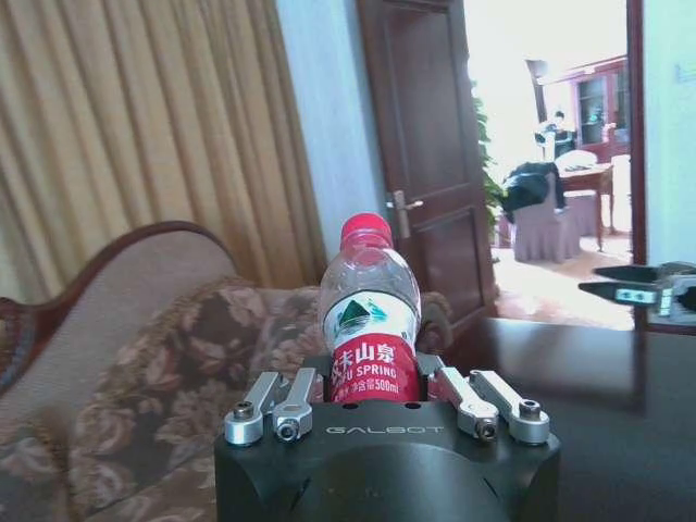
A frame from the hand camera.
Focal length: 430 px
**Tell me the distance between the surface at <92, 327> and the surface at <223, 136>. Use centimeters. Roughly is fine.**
139 centimeters

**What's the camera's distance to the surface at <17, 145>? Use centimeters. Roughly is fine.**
166 centimeters

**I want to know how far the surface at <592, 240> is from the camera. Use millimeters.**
3847 millimeters

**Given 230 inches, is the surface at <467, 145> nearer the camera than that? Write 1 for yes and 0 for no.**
1

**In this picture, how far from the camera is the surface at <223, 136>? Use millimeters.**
2376 millimeters

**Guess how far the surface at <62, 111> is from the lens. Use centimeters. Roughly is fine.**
179 centimeters

